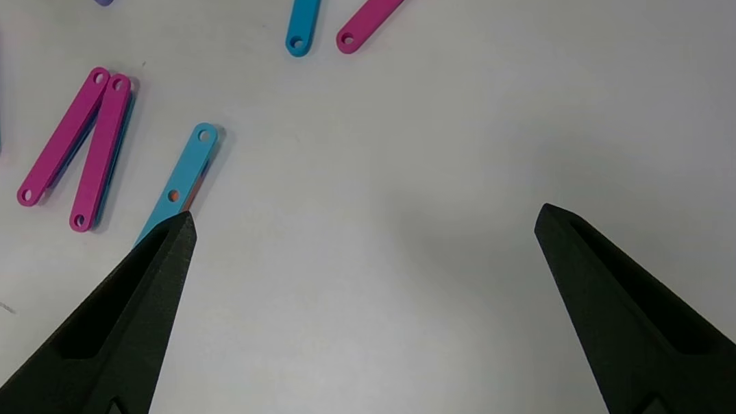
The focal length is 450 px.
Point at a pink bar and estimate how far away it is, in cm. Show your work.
Pixel: (86, 102)
Opposite edges: (23, 205), (106, 70)
Size in pixels = √((106 − 23)² + (205 − 70)²) = 158 px
True size ≈ 12.8 cm
Depth = focal length × true size / size in pixels = 450 × 12.8 / 158 = 36.5 cm
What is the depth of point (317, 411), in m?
0.298
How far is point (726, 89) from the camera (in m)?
0.272
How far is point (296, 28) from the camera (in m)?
0.328
